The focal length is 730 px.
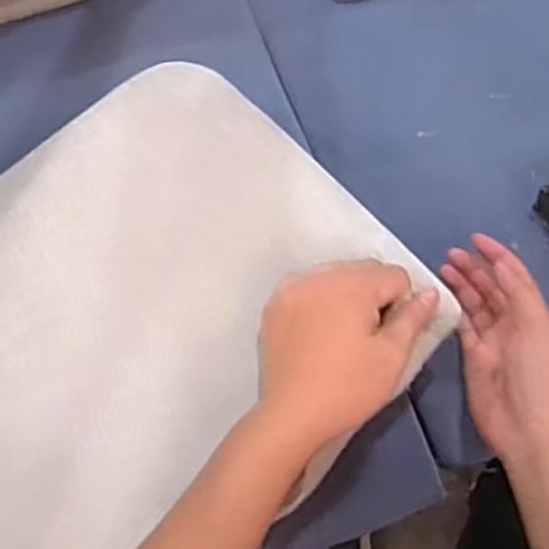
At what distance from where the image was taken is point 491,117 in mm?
733

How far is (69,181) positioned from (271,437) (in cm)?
31.0

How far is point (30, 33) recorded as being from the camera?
845 mm

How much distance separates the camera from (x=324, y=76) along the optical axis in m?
0.786

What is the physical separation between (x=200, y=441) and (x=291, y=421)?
108 millimetres

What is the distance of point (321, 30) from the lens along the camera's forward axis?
2.661 ft

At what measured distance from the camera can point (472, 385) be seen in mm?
593

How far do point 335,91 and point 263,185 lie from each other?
23.9 centimetres

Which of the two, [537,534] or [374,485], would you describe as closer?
[537,534]

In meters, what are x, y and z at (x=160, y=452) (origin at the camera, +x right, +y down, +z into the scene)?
(-0.078, 0.121, 0.539)

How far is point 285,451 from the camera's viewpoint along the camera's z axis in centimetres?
45.1

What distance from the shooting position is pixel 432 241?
676mm

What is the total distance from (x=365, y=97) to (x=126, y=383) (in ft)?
1.298

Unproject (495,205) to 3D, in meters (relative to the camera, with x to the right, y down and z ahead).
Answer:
(0.212, -0.066, 0.688)

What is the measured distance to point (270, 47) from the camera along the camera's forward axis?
818 millimetres

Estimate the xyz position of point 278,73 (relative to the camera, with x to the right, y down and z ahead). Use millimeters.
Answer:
(6, -227, 802)

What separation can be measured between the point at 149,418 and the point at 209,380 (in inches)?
1.93

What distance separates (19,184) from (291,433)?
1.165 ft

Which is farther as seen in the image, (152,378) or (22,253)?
(22,253)

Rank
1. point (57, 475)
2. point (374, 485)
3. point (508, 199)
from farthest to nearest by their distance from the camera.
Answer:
point (508, 199) → point (374, 485) → point (57, 475)

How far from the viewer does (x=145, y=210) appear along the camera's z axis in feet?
1.976

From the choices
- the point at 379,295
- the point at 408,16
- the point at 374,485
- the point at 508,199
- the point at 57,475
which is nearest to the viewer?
the point at 379,295

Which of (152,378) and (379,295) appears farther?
(152,378)
